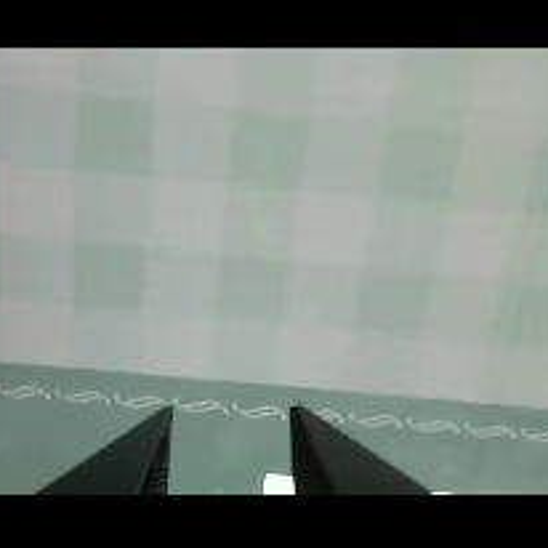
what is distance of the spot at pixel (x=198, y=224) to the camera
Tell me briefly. 34 centimeters or so.
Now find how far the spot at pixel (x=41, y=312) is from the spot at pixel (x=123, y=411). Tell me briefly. I get 8 centimeters.
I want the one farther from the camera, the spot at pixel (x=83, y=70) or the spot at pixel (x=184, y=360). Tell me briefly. The spot at pixel (x=184, y=360) is further away.
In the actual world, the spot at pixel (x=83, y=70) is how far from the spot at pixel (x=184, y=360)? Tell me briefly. I get 17 centimeters.
